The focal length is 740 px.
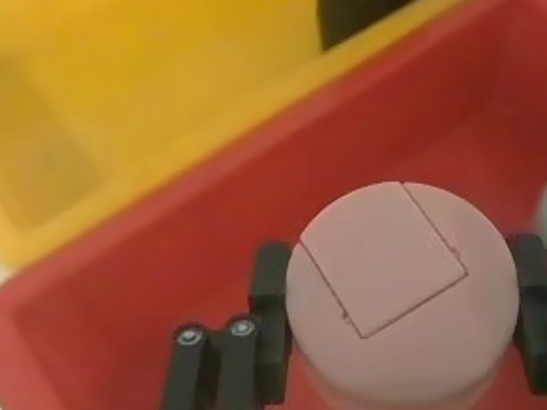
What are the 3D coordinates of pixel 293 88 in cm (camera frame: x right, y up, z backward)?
(0.7, 4.2, -26.3)

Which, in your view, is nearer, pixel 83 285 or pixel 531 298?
pixel 531 298

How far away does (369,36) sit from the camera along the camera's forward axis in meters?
0.273

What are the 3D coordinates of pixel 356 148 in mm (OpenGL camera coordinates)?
(33, 22, -287)

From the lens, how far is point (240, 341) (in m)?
0.153

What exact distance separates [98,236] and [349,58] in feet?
0.352

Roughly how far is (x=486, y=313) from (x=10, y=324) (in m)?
0.140

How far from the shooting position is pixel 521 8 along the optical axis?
28.5cm

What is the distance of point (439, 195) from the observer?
0.165 m

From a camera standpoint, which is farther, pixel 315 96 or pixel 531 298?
pixel 315 96

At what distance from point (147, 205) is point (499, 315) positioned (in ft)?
0.421

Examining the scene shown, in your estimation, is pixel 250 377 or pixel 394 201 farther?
pixel 394 201

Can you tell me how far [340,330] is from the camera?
156mm

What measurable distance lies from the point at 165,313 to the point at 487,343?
15.5 cm

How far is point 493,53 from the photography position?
0.302 m

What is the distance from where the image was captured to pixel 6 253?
9.47 inches

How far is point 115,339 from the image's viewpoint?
0.272 m
